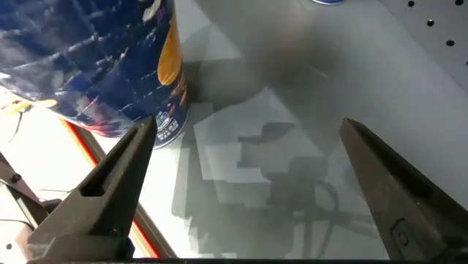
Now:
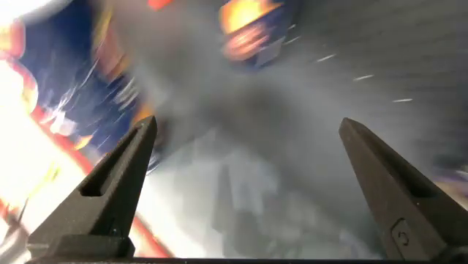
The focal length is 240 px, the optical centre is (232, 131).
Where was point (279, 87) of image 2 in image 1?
[373, 31]
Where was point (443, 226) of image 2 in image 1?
on the gripper
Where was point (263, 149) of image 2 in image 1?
[331, 120]
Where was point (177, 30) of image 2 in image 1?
out of view
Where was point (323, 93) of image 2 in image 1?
[442, 55]
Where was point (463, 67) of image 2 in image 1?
out of view
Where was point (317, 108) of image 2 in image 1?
[421, 76]
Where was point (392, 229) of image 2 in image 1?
on the gripper
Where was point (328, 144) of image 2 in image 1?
[422, 133]
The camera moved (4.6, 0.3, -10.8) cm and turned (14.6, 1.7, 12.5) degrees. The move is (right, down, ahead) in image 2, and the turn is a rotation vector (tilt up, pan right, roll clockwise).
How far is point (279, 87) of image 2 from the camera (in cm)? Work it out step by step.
Same point in image 1: (373, 31)
Lens distortion: small
Without the rotation = (373, 31) rotated by (-14.6, -1.7, -12.5) degrees = (337, 74)
Parallax in x = 337 - 279 = 58 px
Pixels from centre = 337 - 232 = 105 px
Depth = (focal length * move right - pixels from centre * move ahead) / parallax = (240 * 4.6 - 105 * (-10.8)) / 58 = (1104 - (-1134)) / 58 = 2238 / 58 = 38.6 cm
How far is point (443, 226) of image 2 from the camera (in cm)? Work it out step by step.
Same point in image 1: it moves with the camera, so can't triangulate
Depth ~ 6.4 cm
